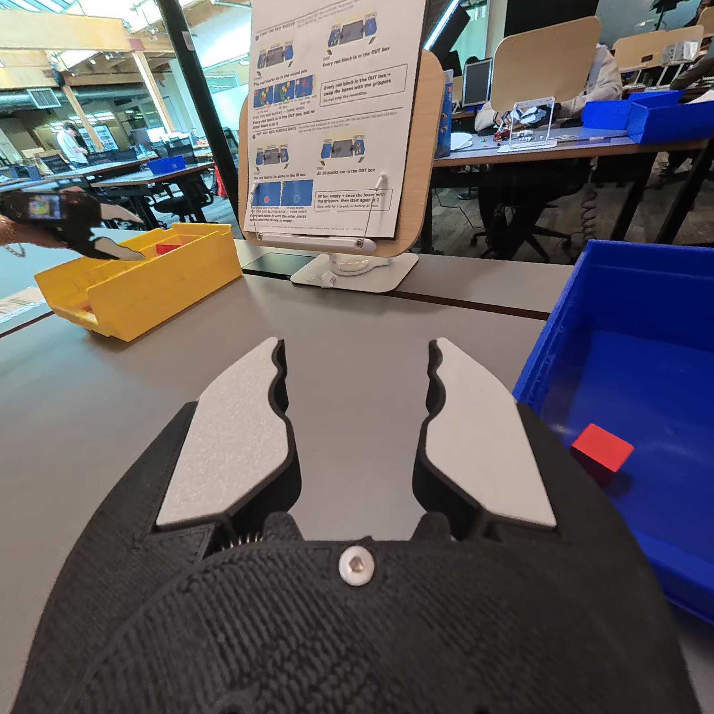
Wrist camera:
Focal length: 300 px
What's the distance from my viewpoint to the table at 347,309?
(A) 488 millimetres (B) 334 millimetres
Answer: A
Is it pixel 640,65 or pixel 426,440 that's farther from the camera?
(A) pixel 426,440 (B) pixel 640,65
Answer: B
what is distance of pixel 136,328 to the camera
(A) 503 millimetres (B) 342 millimetres
Answer: A
